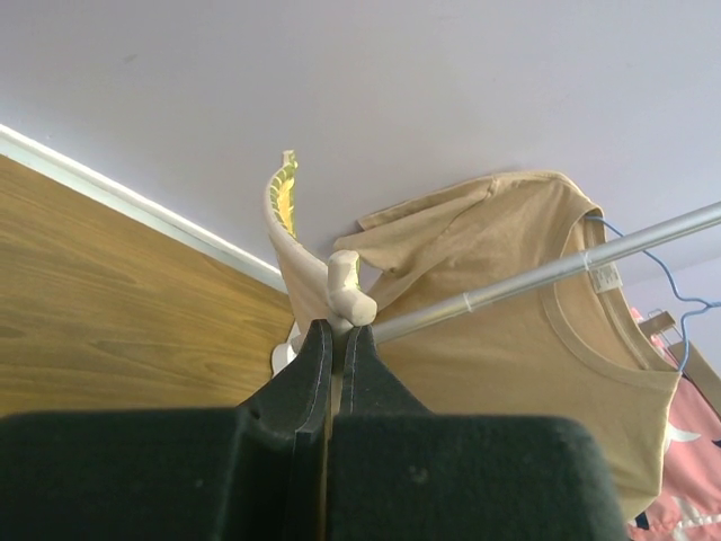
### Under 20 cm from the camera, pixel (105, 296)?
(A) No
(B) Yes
A

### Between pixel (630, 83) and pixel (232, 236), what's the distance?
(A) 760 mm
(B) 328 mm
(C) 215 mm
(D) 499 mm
D

